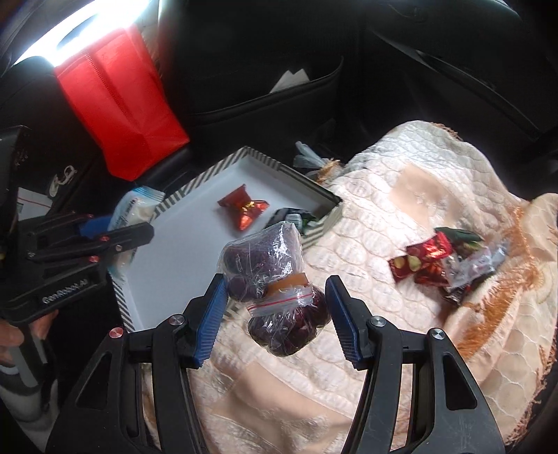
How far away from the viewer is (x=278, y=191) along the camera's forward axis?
338 mm

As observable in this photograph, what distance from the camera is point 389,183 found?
31.3cm

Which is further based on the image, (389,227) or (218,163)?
(218,163)

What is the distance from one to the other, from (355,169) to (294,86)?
0.717 feet

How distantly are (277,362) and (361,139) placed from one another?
783 millimetres

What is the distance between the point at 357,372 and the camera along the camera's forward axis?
177 mm

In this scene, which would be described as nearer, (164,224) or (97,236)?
(97,236)

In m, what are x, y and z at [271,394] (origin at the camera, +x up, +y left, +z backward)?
(-0.165, 0.005, -0.166)

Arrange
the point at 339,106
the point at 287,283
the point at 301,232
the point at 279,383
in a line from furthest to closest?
the point at 339,106, the point at 301,232, the point at 279,383, the point at 287,283

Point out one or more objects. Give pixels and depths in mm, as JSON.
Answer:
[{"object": "shiny red foil candy", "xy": [243, 206], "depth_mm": 298}, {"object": "cream quilted blanket", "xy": [400, 217], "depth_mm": 289}]

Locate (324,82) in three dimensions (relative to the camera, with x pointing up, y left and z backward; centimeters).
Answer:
(35.0, -11.6, -42.1)

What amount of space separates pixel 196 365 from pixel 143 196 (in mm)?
146

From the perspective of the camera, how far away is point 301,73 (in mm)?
359

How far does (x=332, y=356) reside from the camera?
0.625 feet

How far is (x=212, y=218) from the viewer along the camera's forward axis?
0.332 metres

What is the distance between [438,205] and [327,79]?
377mm

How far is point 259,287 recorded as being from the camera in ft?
0.350

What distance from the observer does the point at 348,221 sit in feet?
0.910
